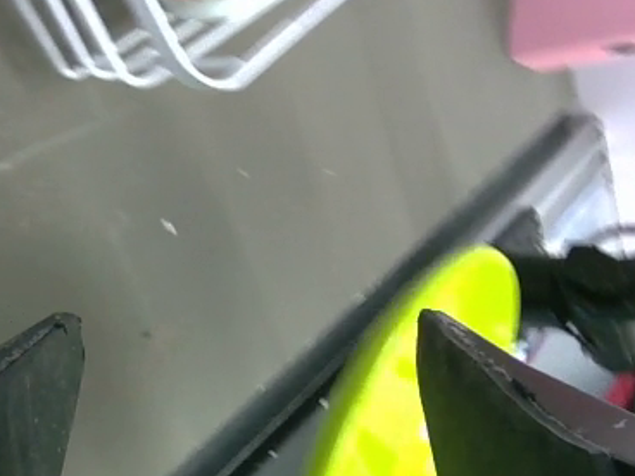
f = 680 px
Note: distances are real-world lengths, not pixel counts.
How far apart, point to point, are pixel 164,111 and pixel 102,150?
Roughly 44mm.
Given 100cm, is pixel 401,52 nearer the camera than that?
yes
